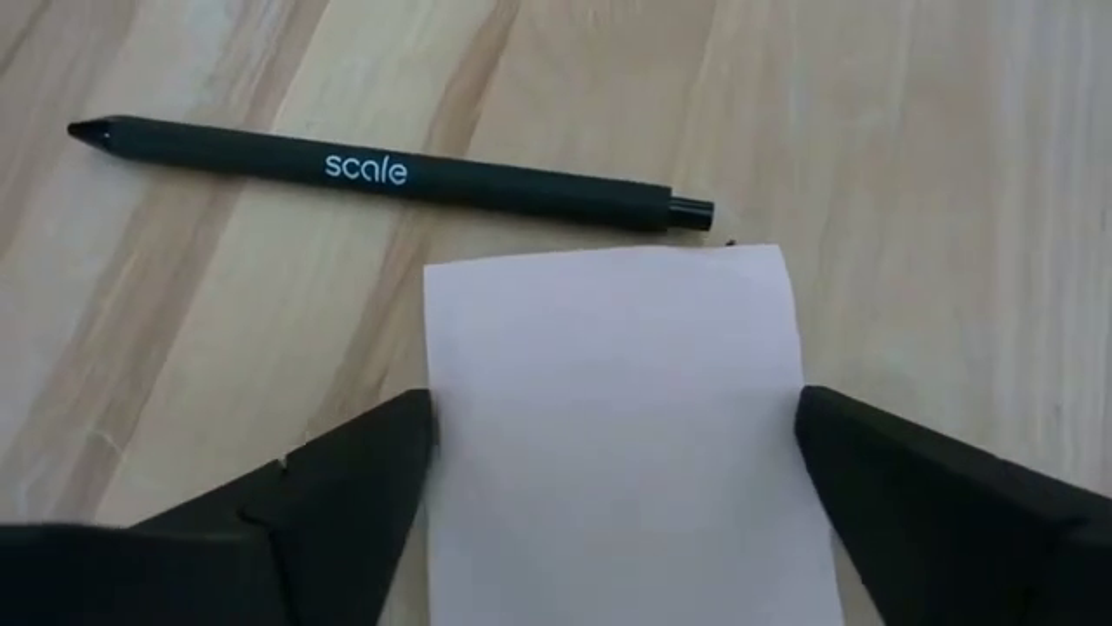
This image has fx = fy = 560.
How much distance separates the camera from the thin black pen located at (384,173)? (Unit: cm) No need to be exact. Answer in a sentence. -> The thin black pen located at (384,173) appears at a camera distance of 11 cm.
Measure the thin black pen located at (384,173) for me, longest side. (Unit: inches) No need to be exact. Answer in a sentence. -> In the real world, the longest dimension of the thin black pen located at (384,173) is about 5 in.
